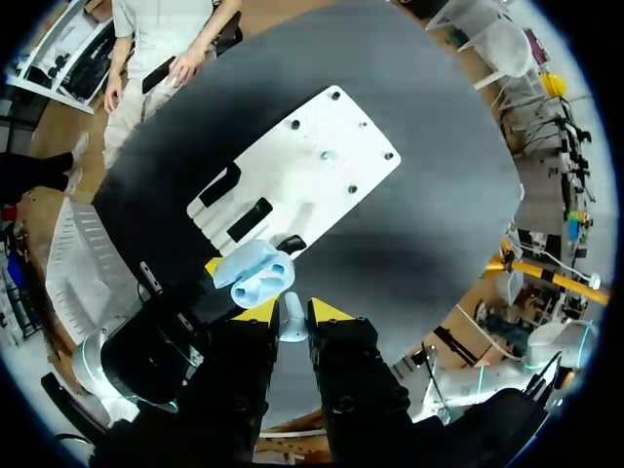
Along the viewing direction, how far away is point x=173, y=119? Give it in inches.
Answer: 10.2 inches
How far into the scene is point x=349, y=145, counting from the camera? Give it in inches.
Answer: 10.8 inches
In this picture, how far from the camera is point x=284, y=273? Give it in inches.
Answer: 5.3 inches
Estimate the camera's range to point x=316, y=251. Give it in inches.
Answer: 11.6 inches
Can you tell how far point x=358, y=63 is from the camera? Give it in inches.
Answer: 10.5 inches
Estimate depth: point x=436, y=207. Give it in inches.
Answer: 11.9 inches
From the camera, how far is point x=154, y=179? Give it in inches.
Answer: 10.5 inches
